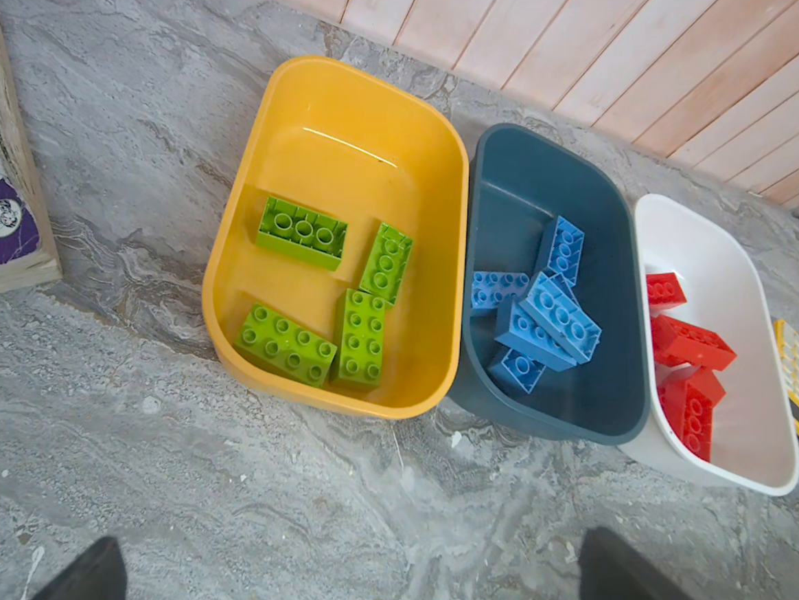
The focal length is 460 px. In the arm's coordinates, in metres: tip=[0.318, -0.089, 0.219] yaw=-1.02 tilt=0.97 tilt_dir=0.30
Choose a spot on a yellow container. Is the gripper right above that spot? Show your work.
Yellow container: pixel (354, 151)
Where the gripper would land: (226, 547)
Gap right in the image ≈ 0.078 m
Gap up in the image ≈ 0.291 m
Image right, in the arm's axes = (cos(yaw), sin(yaw)) = (cos(-1.02), sin(-1.02)) = (0.523, -0.852)
Image up, in the arm's axes = (-sin(yaw), cos(yaw)) = (0.852, 0.523)
Move = gap right · image right + gap up · image up = 0.078 · (0.523, -0.852) + 0.291 · (0.852, 0.523) = (0.289, 0.086) m
Target = tip + move = (0.318, -0.089) + (0.289, 0.086) = (0.607, -0.003) m
Distance to move = √(0.289² + 0.086²) = 0.302 m
Lined up (within 0.02 m)? 0.302 ≥ 0.02, so no
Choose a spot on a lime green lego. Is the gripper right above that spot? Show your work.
Lime green lego: pixel (276, 343)
Where the gripper would land: (226, 547)
Gap right in the image ≈ 0.017 m
Gap up in the image ≈ 0.109 m
Image right, in the arm's axes = (cos(yaw), sin(yaw)) = (cos(-1.02), sin(-1.02)) = (0.523, -0.852)
Image up, in the arm's axes = (-sin(yaw), cos(yaw)) = (0.852, 0.523)
Move = gap right · image right + gap up · image up = 0.017 · (0.523, -0.852) + 0.109 · (0.852, 0.523) = (0.102, 0.043) m
Target = tip + move = (0.318, -0.089) + (0.102, 0.043) = (0.420, -0.046) m
Distance to move = √(0.102² + 0.043²) = 0.111 m
Lined up (within 0.02 m)? 0.111 ≥ 0.02, so no
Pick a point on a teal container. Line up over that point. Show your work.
Teal container: pixel (533, 183)
Where the gripper would land: (226, 547)
Gap right in the image ≈ 0.258 m
Gap up in the image ≈ 0.292 m
Image right, in the arm's axes = (cos(yaw), sin(yaw)) = (cos(-1.02), sin(-1.02)) = (0.523, -0.852)
Image up, in the arm's axes = (-sin(yaw), cos(yaw)) = (0.852, 0.523)
Move = gap right · image right + gap up · image up = 0.258 · (0.523, -0.852) + 0.292 · (0.852, 0.523) = (0.384, -0.067) m
Target = tip + move = (0.318, -0.089) + (0.384, -0.067) = (0.702, -0.156) m
Distance to move = √(0.384² + (-0.067)²) = 0.390 m
Lined up already (within 0.02 m)? 0.390 ≥ 0.02, so no
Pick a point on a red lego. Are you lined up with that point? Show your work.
Red lego: pixel (684, 343)
Where the gripper would land: (226, 547)
Gap right in the image ≈ 0.371 m
Gap up in the image ≈ 0.143 m
Image right, in the arm's axes = (cos(yaw), sin(yaw)) = (cos(-1.02), sin(-1.02)) = (0.523, -0.852)
Image up, in the arm's axes = (-sin(yaw), cos(yaw)) = (0.852, 0.523)
Move = gap right · image right + gap up · image up = 0.371 · (0.523, -0.852) + 0.143 · (0.852, 0.523) = (0.316, -0.241) m
Target = tip + move = (0.318, -0.089) + (0.316, -0.241) = (0.634, -0.330) m
Distance to move = √(0.316² + (-0.241)²) = 0.397 m
Lined up (within 0.02 m)? 0.397 ≥ 0.02, so no
